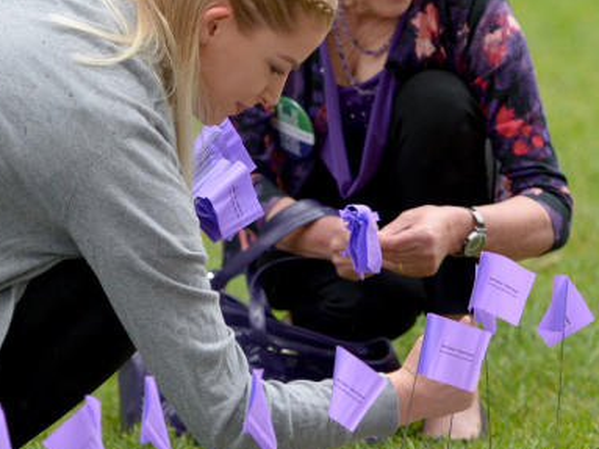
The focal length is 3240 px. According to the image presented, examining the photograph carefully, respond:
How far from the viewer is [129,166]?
505 centimetres

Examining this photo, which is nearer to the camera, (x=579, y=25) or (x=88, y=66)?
(x=88, y=66)

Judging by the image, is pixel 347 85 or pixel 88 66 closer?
pixel 88 66

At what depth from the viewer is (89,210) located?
508 centimetres

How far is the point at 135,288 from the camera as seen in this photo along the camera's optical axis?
5.13 metres

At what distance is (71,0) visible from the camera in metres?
5.37

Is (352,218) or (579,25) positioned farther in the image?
(579,25)

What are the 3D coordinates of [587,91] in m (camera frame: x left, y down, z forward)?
(-1.37, -0.63, 15.44)

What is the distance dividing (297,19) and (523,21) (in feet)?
45.3

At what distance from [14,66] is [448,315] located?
253 cm

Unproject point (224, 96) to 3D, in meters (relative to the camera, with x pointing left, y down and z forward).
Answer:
(0.13, -0.22, 5.47)

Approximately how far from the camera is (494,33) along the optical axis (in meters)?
7.07

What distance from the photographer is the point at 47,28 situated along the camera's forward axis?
5.19 m

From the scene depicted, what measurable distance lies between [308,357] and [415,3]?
856 mm

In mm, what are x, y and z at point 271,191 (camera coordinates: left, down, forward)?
(64, -75, 7367)

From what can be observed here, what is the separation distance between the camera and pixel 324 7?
530 cm

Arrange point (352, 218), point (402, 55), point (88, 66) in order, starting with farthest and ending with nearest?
1. point (402, 55)
2. point (352, 218)
3. point (88, 66)

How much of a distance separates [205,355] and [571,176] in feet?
24.3

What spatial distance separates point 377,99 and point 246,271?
0.72 m

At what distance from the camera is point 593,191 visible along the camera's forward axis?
12.0 meters

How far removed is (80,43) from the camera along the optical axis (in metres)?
5.18

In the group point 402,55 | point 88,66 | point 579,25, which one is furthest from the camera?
point 579,25

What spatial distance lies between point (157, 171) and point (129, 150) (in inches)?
2.9
